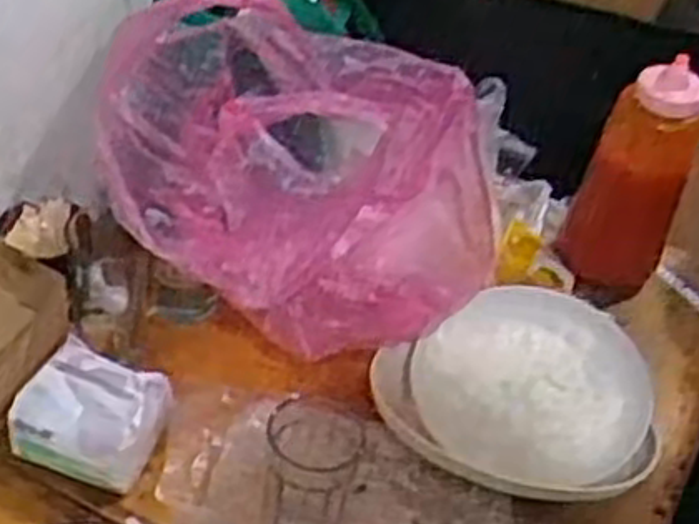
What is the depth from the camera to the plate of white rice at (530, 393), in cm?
95.0
